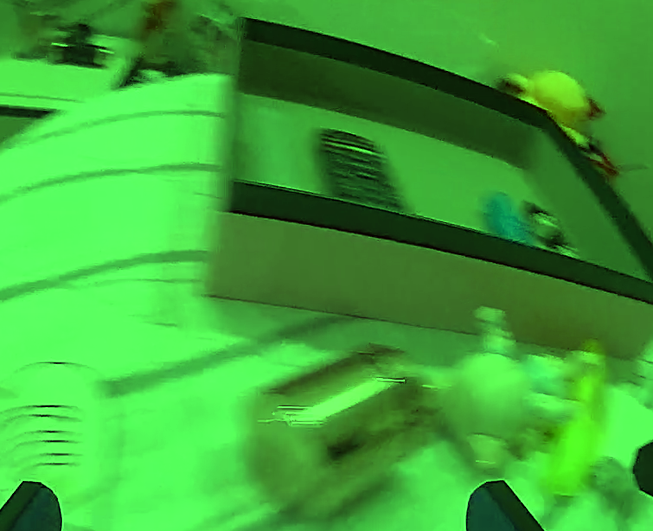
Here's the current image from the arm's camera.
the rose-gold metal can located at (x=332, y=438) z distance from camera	15cm
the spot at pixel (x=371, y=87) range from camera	41cm
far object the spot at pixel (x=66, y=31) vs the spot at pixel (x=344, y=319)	The spot at pixel (x=66, y=31)
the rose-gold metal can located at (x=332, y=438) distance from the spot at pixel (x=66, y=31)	116cm
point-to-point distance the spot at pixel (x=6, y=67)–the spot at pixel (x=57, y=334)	99cm
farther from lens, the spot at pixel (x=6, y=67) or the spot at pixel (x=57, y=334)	The spot at pixel (x=6, y=67)
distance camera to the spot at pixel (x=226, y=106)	25cm
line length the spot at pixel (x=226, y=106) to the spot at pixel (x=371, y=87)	19cm
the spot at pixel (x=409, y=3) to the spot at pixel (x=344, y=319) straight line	109cm
